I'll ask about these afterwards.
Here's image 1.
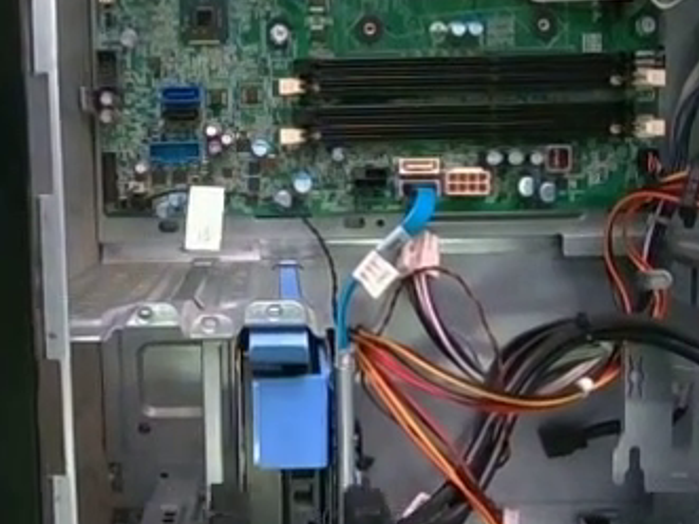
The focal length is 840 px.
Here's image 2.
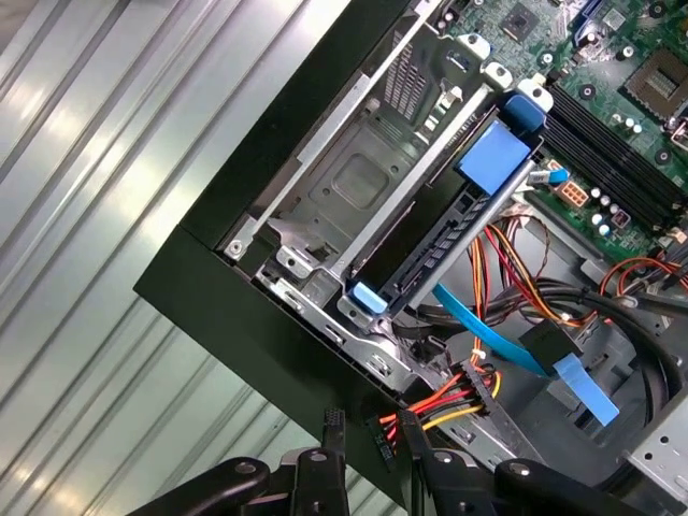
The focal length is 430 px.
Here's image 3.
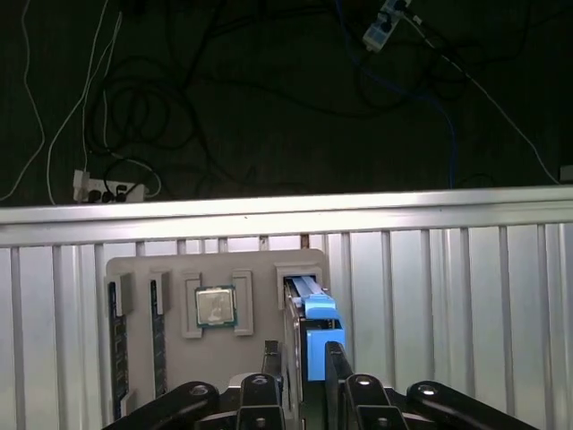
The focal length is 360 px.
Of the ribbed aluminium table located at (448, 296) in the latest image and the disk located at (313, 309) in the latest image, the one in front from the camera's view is the disk.
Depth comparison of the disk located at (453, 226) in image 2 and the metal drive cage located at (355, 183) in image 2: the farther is the metal drive cage.
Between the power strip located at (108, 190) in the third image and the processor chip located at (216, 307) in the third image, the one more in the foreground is the processor chip.
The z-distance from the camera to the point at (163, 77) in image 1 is 35.3 cm.
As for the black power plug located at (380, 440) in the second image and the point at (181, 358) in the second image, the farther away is the point at (181, 358) in the second image.
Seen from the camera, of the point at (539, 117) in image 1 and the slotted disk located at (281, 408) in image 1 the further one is the point at (539, 117) in image 1.
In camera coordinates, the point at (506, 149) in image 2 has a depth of 18.4 cm.
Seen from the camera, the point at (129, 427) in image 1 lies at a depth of 39.0 cm.
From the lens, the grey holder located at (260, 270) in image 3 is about 33.7 cm away.
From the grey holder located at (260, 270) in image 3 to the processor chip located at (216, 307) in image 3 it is 5.3 cm.
